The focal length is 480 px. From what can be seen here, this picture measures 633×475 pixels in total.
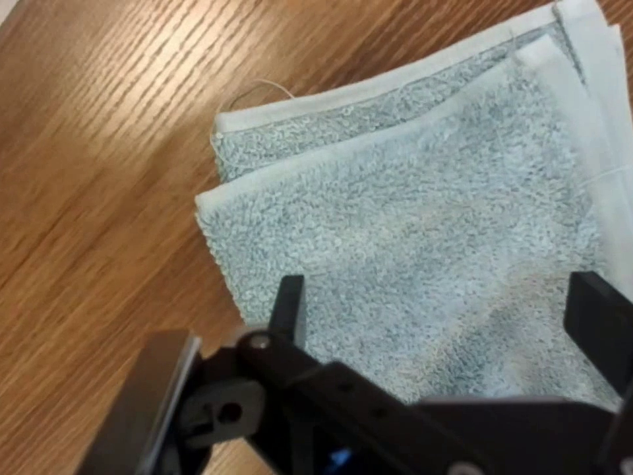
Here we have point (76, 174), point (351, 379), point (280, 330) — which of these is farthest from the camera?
point (76, 174)

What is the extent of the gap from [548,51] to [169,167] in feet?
0.52

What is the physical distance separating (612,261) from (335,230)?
116 mm

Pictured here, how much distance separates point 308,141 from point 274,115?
17mm

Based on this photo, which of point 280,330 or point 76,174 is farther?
point 76,174

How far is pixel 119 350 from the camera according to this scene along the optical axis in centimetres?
23.5

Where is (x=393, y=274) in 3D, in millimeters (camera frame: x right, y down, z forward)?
(32, 15, 199)

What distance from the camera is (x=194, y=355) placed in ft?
0.36

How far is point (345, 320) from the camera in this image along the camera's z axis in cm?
20.4

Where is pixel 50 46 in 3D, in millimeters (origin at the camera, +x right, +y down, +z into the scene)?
(-105, -76, 203)

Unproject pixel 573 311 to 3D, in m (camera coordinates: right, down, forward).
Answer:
(0.084, 0.024, 0.151)

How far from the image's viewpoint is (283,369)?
103mm

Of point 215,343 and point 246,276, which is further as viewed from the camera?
point 215,343

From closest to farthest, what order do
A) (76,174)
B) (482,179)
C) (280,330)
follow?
1. (280,330)
2. (482,179)
3. (76,174)

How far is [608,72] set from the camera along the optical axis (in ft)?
0.59

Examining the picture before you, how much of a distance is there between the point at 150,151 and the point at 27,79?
0.178 feet

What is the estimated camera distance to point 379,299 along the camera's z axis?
20.2 centimetres

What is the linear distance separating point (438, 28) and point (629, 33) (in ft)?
0.25

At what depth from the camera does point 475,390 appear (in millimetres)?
209

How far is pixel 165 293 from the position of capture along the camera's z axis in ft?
0.74

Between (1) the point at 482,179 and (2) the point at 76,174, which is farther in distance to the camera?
(2) the point at 76,174

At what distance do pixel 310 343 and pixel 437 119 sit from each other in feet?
0.35

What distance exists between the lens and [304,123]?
194mm
